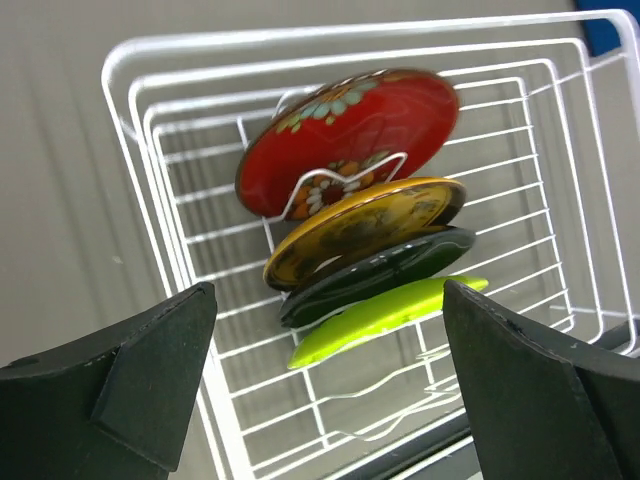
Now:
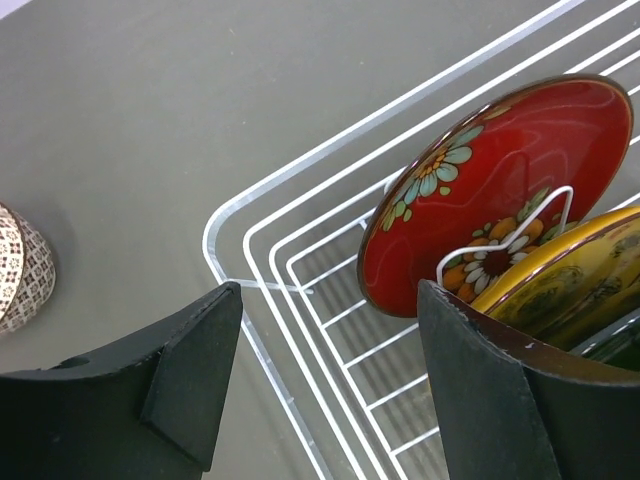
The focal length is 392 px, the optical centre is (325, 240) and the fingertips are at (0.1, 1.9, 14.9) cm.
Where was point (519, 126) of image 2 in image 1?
[397, 96]
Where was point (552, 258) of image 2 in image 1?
[379, 195]
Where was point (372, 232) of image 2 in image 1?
[268, 130]
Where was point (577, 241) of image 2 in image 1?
[398, 188]
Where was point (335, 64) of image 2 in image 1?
out of view
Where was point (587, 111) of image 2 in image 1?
[435, 105]
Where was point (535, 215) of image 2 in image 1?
[374, 168]
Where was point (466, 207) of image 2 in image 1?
[329, 143]
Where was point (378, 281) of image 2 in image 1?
[250, 177]
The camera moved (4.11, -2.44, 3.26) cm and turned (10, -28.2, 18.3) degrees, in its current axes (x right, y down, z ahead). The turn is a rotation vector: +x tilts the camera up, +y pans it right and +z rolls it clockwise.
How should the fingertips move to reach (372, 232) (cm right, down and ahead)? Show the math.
Match in image 1: (268, 130)
Lens distortion: small
Corrected for the turn = (268, 130) rotated by (-10, 28.2, -18.3) degrees = (441, 191)
Disparity in x = 441 - 372 = 69 px
Pixels from centre = 441 - 325 = 116 px
Depth = (focal length * move right - pixels from centre * move ahead) / disparity = (392 * 4.11 - 116 * 3.26) / 69 = (1611.12 - 378.16) / 69 = 1232.96 / 69 = 17.9 cm
Right of the camera = (x - centre x) * depth / focal length = (372 - 325) * 17.9 / 392 = 2.1 cm
Down from the camera = (y - centre y) * depth / focal length = (232 - 240) * 17.9 / 392 = -0.4 cm
Offset = (right, down, depth) - fingertips = (2.1, -0.4, 17.9) - (0.1, 1.9, 14.9) = (2.0, -2.3, 3.0) cm
Between the fingers? no
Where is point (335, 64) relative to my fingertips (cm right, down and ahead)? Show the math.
Match in image 1: out of view, so can't triangulate
Depth by eye ~ 32.9 cm
Right of the camera = (x - centre x) * depth / focal length = (335 - 325) * 32.9 / 392 = 0.8 cm
Down from the camera = (y - centre y) * depth / focal length = (64 - 240) * 32.9 / 392 = -14.8 cm
Offset = (right, down, depth) - fingertips = (0.8, -14.8, 32.9) - (0.1, 1.9, 14.9) = (0.7, -16.7, 18.0) cm
Between the fingers? no
